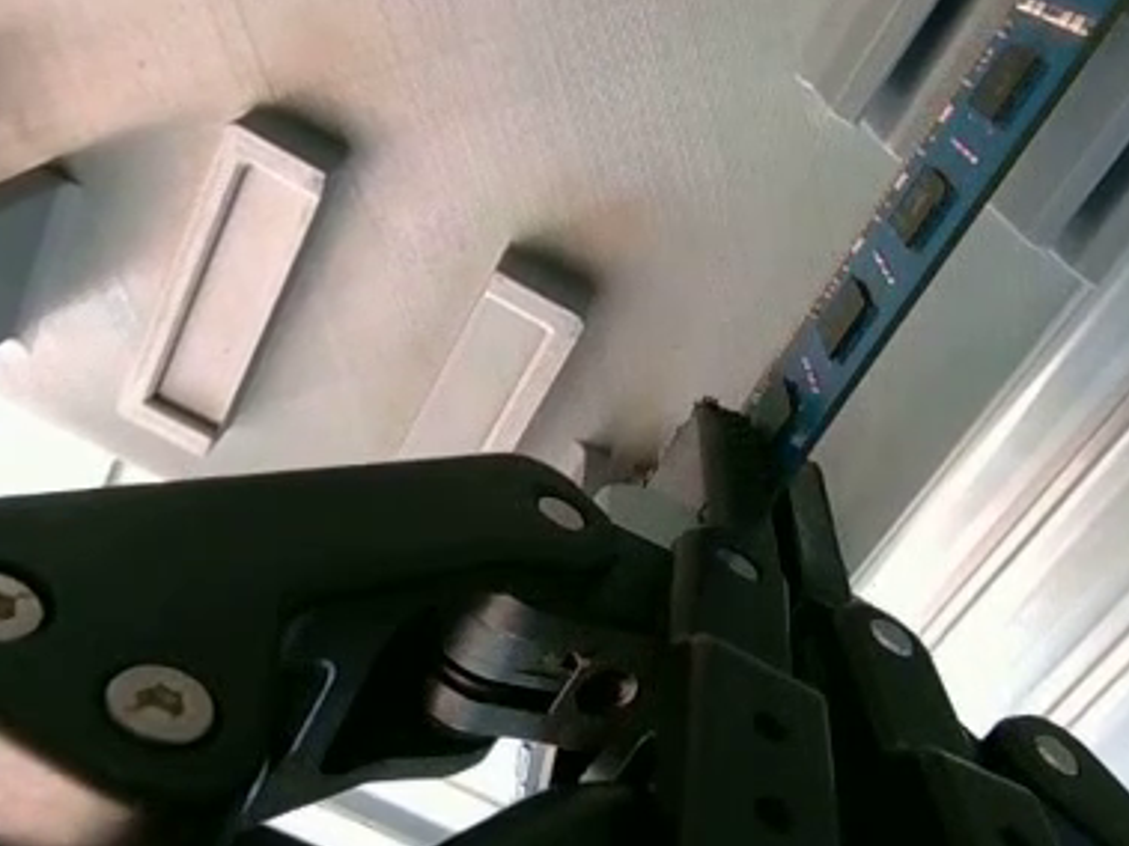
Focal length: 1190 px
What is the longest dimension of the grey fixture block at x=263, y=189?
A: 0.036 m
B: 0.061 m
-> B
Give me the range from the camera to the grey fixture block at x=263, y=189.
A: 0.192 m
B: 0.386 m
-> A
